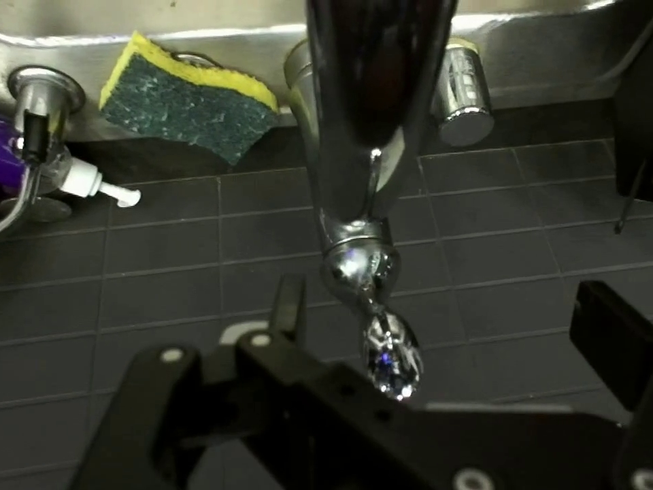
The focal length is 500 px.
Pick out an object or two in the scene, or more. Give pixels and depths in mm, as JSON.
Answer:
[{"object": "little metal fixture", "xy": [48, 89], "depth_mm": 360}, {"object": "yellow-and-green sponge", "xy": [191, 102], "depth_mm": 366}, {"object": "sink", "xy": [548, 64], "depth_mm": 409}, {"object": "faucet handle", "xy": [392, 354], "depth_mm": 197}, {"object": "short chrome cylinder", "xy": [466, 96], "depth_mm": 353}]

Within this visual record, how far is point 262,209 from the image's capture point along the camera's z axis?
18.93 inches

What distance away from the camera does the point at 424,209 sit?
480 mm

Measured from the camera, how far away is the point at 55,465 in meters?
0.375

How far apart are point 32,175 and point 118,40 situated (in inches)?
4.24

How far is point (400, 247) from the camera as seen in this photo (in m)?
0.461

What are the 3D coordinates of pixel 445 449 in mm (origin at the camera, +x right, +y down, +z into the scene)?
(18, 31, 73)

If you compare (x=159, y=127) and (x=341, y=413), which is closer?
(x=341, y=413)

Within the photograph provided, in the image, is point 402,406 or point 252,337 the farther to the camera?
point 252,337

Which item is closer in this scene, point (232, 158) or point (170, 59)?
point (170, 59)

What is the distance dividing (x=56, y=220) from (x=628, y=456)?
489 mm

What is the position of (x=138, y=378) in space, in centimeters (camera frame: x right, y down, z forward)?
(-3.7, 2.6, 10.1)

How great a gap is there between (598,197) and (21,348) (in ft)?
1.764

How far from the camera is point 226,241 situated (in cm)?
46.5

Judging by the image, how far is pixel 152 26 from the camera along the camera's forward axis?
13.28 inches

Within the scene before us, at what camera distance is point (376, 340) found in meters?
0.202

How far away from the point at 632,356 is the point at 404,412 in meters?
0.076

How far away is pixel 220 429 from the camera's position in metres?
0.115
